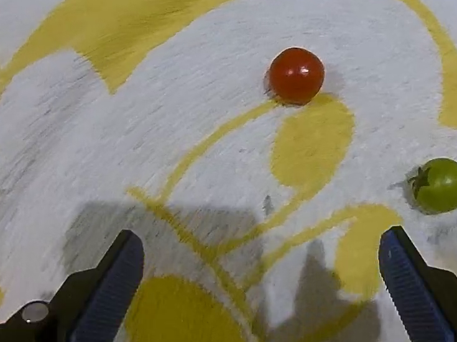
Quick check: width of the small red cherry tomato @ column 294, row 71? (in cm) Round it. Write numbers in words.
Three centimetres.
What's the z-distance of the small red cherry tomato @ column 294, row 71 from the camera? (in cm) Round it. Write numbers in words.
Nineteen centimetres.
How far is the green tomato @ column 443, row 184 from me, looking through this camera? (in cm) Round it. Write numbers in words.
Seventeen centimetres.
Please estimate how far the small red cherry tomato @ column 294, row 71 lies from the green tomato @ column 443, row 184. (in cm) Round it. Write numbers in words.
Nine centimetres.
